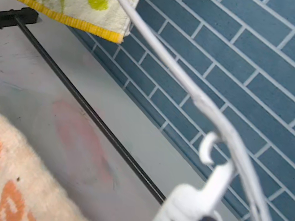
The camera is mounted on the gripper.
What's the camera depth reading for the surface at [88, 44]?
A: 773 mm
B: 446 mm
Answer: A: 773 mm
Could you work out the distance between the surface at [207, 85] and the surface at [237, 82]?
A: 59 mm
B: 41 mm
C: 83 mm
D: 118 mm
Answer: A: 59 mm
i need the depth for the surface at [144, 88]
A: 186 mm
B: 727 mm
C: 368 mm
D: 94 mm
Answer: B: 727 mm
